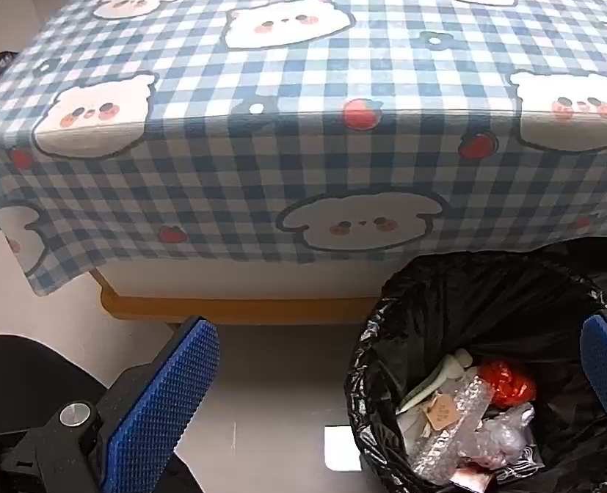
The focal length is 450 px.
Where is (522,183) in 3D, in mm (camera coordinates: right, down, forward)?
(157, -45, 296)

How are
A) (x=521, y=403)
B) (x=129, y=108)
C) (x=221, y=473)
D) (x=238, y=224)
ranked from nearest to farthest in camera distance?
(x=129, y=108) → (x=238, y=224) → (x=521, y=403) → (x=221, y=473)

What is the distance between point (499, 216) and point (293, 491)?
45.8cm

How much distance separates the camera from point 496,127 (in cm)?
25.7

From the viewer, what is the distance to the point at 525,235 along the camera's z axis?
0.354 m

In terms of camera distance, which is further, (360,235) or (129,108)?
(360,235)

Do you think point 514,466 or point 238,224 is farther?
point 514,466

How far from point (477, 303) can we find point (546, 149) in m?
0.245

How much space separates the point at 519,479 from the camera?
42.7 cm

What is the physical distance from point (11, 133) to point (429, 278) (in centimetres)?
39.3

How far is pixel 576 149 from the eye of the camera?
10.44 inches

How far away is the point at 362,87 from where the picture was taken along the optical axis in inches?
10.73

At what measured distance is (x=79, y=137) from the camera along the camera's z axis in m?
0.285

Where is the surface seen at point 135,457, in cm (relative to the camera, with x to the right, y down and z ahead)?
(-3.5, 4.2, 7.9)

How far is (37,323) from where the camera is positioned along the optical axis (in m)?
0.747

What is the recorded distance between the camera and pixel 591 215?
1.085 feet

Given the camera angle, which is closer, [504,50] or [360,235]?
[504,50]

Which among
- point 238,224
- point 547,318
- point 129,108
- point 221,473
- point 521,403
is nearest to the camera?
point 129,108

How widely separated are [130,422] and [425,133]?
0.240 metres

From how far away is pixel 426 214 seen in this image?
0.333 m

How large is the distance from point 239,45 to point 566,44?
26.1cm

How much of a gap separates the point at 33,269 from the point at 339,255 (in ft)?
0.964

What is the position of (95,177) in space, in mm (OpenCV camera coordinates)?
(-160, -47, 315)
